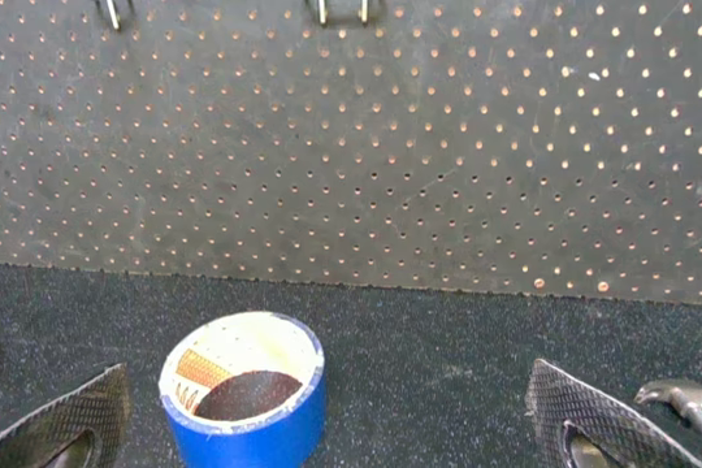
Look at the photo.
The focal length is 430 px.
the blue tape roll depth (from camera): 8.6 inches
